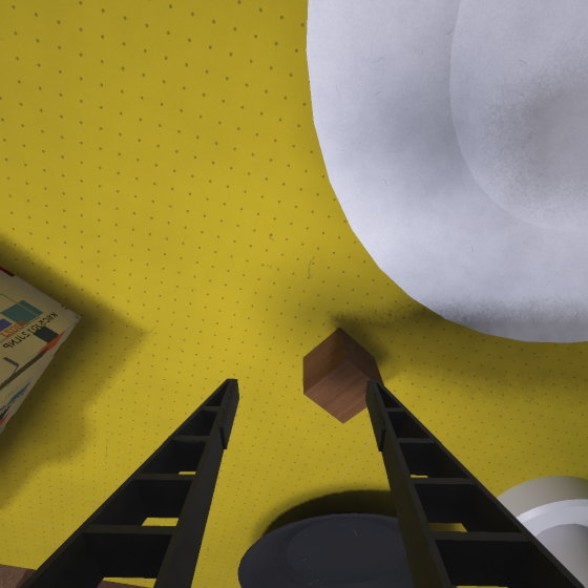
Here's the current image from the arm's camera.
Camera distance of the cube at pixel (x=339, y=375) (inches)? 6.1 in
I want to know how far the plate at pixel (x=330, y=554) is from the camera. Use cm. 27.0 cm
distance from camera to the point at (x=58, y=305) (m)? 0.171 m
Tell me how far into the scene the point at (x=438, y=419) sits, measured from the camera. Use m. 0.206 m
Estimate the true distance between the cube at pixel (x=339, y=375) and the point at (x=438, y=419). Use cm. 10.0 cm
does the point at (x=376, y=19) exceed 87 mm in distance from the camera yes
